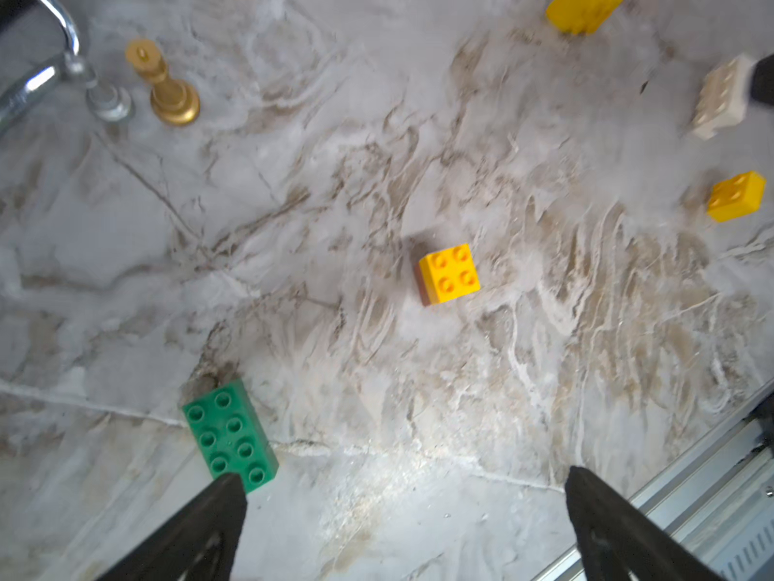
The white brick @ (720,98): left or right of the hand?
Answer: right
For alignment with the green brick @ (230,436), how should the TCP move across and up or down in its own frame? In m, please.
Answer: left by 0.107 m; down by 0.072 m
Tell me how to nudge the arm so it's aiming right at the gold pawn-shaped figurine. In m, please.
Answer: left by 0.147 m; up by 0.110 m
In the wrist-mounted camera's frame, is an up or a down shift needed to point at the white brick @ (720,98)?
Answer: up
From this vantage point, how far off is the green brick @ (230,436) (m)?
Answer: ~0.201 m
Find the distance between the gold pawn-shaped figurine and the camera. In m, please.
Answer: ~0.201 m
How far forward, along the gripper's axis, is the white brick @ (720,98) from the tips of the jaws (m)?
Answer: ~0.306 m
